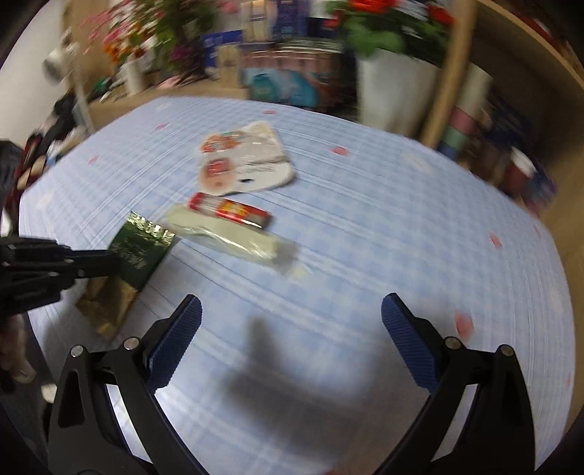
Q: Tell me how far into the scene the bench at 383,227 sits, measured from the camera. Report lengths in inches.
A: 8.5
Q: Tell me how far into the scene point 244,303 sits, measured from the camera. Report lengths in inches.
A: 6.2
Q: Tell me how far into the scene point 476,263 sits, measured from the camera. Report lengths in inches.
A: 7.5
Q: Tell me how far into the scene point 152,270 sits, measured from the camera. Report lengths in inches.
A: 6.5
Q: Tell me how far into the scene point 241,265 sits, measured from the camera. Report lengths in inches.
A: 7.0
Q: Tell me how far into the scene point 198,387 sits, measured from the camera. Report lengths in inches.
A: 4.5
